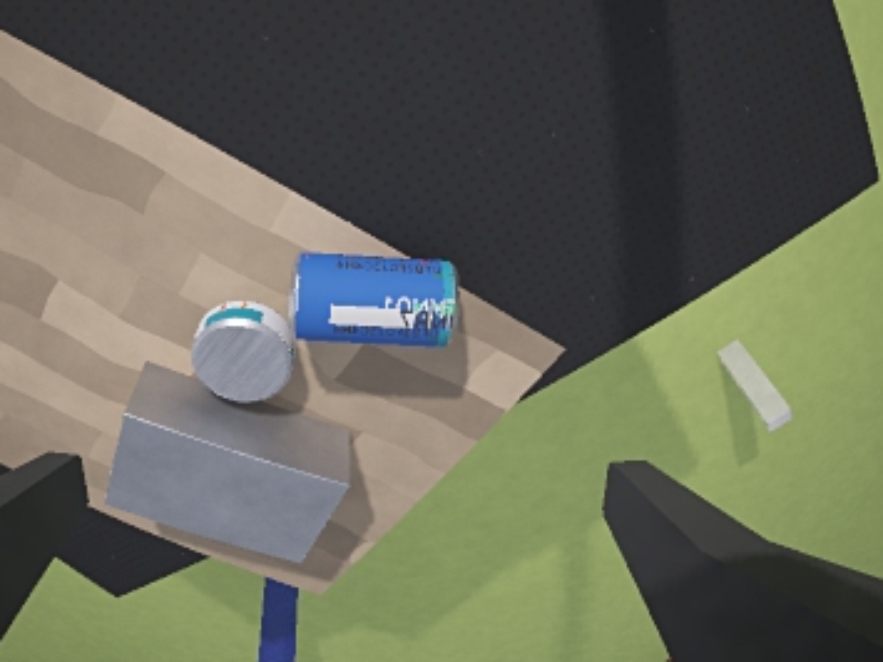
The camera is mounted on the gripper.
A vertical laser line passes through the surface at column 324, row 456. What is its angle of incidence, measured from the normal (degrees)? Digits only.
90
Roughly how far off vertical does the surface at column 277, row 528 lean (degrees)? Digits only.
90
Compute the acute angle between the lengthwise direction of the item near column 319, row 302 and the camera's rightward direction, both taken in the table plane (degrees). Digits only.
8
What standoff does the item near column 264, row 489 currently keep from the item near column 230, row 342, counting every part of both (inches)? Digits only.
0.6
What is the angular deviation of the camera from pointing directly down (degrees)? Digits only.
35
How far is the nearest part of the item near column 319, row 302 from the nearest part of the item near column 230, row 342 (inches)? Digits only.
0.6
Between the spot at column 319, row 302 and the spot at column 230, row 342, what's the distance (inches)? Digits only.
3.8
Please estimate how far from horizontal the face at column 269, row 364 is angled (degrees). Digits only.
0
